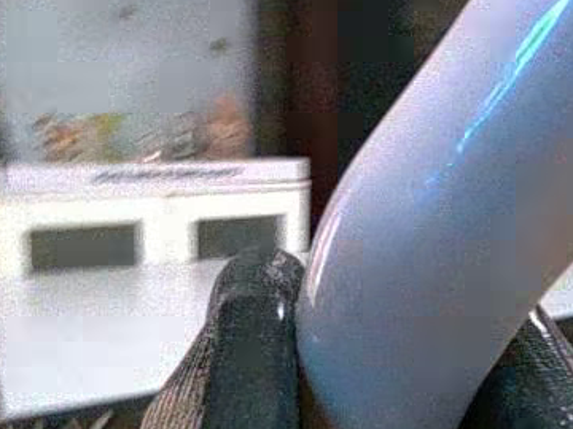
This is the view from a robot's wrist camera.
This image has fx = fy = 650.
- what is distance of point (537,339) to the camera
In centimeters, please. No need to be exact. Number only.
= 7
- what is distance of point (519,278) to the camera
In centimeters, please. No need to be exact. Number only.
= 6
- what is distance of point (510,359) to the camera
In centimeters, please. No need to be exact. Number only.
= 6
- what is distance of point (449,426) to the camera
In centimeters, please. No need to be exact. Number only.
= 7
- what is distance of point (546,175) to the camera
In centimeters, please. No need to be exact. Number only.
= 6
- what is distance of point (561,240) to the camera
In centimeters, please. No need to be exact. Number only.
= 6
